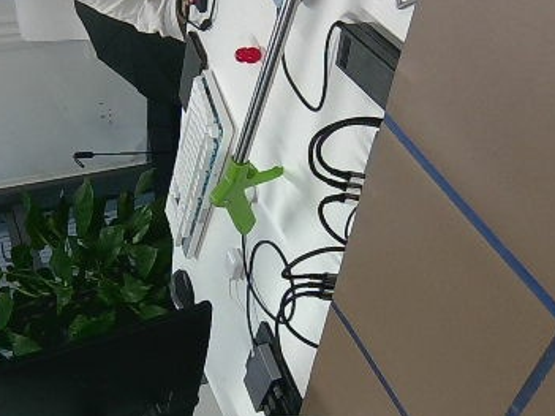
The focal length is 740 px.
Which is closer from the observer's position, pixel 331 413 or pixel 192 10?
pixel 331 413

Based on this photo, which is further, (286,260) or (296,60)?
(286,260)

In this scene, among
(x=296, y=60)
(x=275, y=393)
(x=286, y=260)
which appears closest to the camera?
(x=296, y=60)

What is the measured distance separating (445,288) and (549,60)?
0.699 feet

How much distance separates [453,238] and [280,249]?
52.0cm

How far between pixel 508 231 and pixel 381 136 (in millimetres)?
162

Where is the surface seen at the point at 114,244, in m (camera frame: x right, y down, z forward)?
(-0.656, 0.146, 2.929)

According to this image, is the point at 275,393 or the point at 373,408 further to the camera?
the point at 275,393

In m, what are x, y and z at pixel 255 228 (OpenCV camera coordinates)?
(-0.035, 0.033, 1.169)

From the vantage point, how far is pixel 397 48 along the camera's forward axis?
724mm

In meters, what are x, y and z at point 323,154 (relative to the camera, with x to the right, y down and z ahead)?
(0.054, -0.063, 0.878)

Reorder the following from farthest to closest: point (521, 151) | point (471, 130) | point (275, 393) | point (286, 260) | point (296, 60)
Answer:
point (275, 393), point (286, 260), point (296, 60), point (471, 130), point (521, 151)

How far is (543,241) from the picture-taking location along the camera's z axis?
49.4 cm

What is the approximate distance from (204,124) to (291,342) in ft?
1.261

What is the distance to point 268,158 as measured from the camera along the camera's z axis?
3.499 feet

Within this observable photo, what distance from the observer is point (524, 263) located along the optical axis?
20.23 inches

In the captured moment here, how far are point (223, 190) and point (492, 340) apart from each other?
482mm

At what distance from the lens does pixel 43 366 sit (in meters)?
0.906

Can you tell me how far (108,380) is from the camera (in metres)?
0.993

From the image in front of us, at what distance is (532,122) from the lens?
0.483 m

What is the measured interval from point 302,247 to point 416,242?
15.79 inches

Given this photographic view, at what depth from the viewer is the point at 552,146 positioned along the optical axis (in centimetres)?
47.2

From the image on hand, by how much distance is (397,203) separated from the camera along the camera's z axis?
64.5 cm
